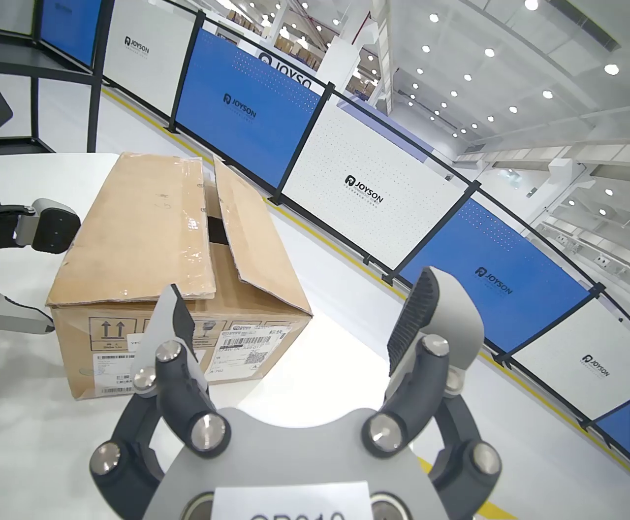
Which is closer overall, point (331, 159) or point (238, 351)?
point (238, 351)

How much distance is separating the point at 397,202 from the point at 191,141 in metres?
2.308

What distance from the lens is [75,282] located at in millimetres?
177

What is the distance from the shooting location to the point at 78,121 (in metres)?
1.779

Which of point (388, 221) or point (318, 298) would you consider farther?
point (388, 221)

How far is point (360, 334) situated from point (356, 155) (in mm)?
1599

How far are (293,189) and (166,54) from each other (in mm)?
1921

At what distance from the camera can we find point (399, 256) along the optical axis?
2438 mm

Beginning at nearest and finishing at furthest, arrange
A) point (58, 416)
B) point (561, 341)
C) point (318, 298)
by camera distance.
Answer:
point (58, 416)
point (318, 298)
point (561, 341)

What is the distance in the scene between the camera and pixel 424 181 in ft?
6.983

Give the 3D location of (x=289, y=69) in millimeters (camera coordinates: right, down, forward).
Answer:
(-157, -1759, 2135)

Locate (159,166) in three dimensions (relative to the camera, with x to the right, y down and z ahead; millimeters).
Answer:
(-218, -137, 349)

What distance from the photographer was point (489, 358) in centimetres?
239.3

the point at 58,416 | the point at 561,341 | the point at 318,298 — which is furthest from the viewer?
the point at 561,341

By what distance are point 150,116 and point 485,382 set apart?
430.8 centimetres

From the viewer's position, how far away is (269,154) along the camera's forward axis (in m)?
2.414

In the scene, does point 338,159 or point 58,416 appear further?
point 338,159

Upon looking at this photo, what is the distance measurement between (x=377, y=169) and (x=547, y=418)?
2.913 meters

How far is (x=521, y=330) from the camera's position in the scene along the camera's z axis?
90.00 inches

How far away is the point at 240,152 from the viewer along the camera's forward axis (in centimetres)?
249.7

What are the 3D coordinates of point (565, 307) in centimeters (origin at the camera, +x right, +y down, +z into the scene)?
(246.8, 45.3, 207.7)

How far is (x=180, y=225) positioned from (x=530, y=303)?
3027mm

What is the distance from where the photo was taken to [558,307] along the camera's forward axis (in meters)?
2.097
